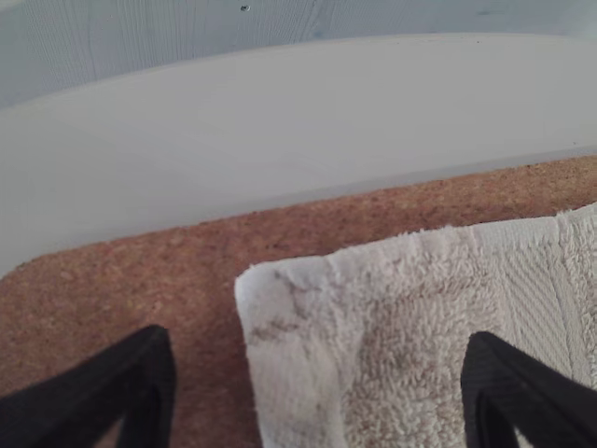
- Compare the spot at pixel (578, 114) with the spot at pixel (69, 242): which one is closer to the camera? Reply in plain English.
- The spot at pixel (69, 242), by the look of it.
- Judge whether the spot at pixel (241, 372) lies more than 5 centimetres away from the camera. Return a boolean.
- True
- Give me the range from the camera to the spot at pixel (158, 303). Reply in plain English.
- Approximately 10.9 centimetres.
